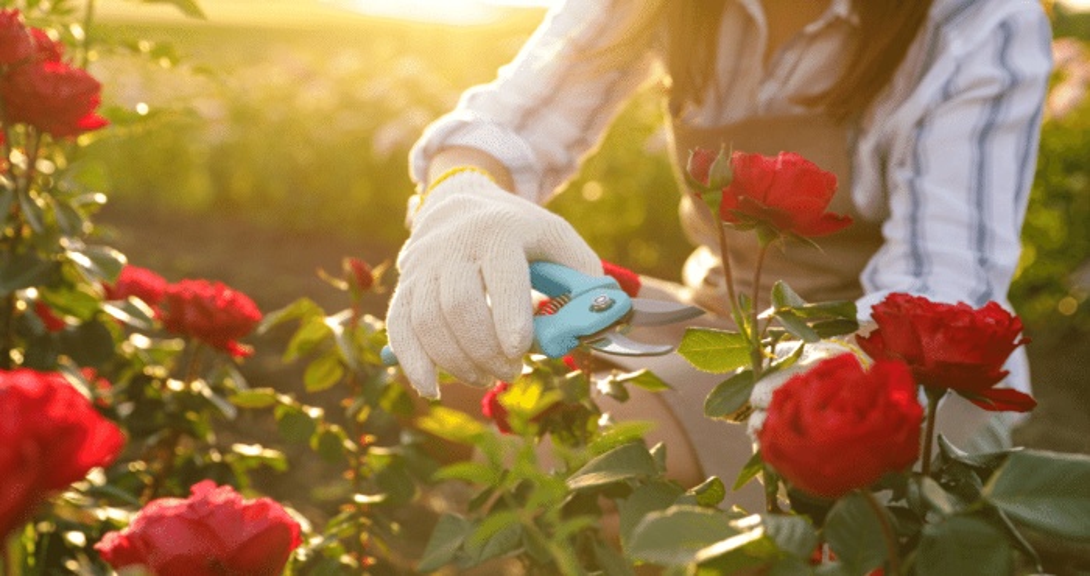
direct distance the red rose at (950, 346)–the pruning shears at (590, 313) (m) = 0.204
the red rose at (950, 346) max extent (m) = 0.096
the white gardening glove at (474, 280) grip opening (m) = 0.092
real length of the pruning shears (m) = 0.186
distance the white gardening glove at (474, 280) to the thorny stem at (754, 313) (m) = 0.221
